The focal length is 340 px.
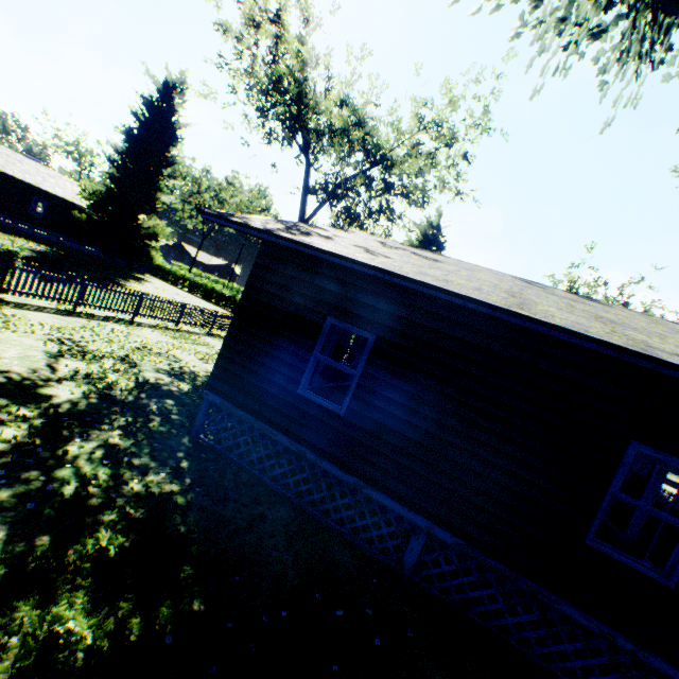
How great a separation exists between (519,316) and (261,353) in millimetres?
4768

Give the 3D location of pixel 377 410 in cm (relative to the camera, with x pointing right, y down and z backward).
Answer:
(67, 125, -603)

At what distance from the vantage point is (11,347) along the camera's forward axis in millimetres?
8102

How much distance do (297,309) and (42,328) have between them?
8.43 meters

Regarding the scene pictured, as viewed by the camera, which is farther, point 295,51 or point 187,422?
point 295,51

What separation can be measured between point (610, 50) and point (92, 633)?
44.0ft

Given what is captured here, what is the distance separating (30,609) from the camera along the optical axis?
10.2 feet

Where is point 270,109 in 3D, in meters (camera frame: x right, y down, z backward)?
(-4.17, -13.77, -20.36)

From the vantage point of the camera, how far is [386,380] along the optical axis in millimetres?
6023

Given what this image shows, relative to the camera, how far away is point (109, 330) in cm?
1234

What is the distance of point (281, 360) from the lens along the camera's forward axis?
6809mm

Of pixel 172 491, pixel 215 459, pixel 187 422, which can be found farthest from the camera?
pixel 187 422

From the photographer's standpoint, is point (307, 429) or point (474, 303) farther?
point (307, 429)

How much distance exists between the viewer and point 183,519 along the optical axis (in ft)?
16.3

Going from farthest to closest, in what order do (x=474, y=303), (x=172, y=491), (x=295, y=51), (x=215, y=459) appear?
(x=295, y=51) → (x=215, y=459) → (x=172, y=491) → (x=474, y=303)

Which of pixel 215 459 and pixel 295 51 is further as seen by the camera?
pixel 295 51

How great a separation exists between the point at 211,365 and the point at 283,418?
7.96m

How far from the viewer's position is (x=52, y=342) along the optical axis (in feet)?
30.9

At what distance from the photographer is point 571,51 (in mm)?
6344

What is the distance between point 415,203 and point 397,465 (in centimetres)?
1772

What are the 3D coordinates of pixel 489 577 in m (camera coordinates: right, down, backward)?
(2.33, 3.69, -5.26)

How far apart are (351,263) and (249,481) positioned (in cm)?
460

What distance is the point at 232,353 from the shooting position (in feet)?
23.7
